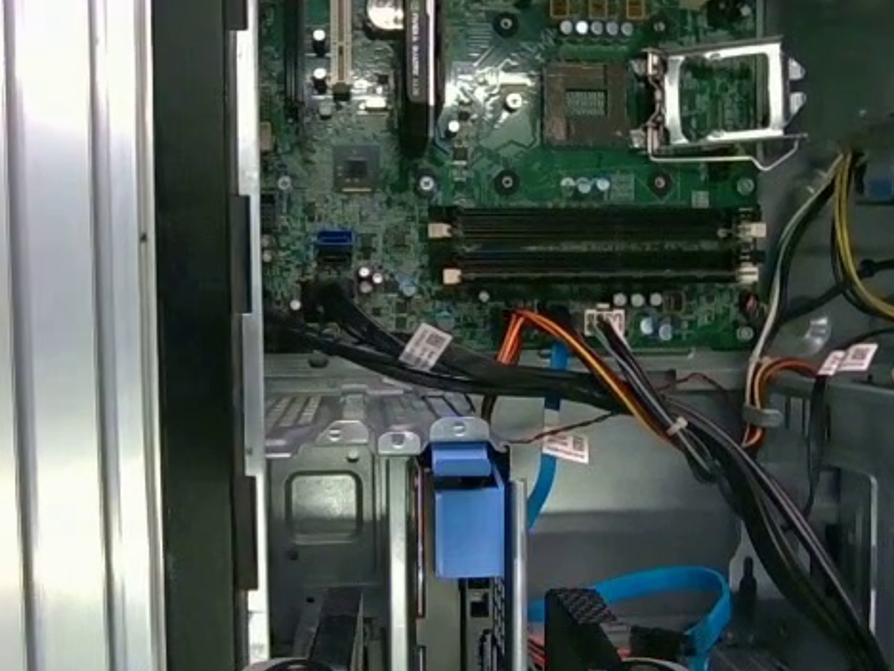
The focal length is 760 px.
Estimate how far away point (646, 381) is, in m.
0.32
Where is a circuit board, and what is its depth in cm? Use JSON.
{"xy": [474, 188], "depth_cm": 36.2}
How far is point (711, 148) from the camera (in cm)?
36.2
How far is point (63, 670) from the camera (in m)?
0.37
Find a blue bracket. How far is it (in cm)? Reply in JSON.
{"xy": [470, 488], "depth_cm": 22.4}
